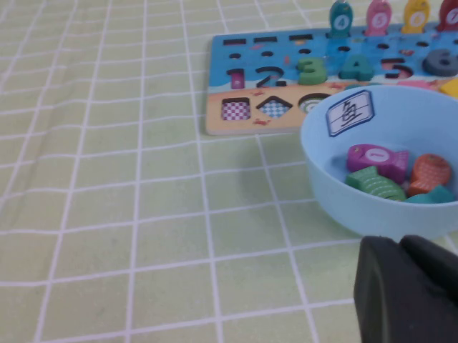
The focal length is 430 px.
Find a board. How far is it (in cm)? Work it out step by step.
Position in the image: (256, 96)
Endpoints: (208, 86), (427, 71)
Size in the image = √((427 - 208)² + (86 - 71)²) = 220 px
Real size ≈ 19.0 cm
Distance = focal length × real size / size in the image = 430 × 19.0 / 220 = 37.1 cm
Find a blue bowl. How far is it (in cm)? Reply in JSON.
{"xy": [398, 118], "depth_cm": 30.3}
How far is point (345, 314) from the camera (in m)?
0.228
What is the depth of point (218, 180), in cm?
30.8
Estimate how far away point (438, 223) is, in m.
0.230
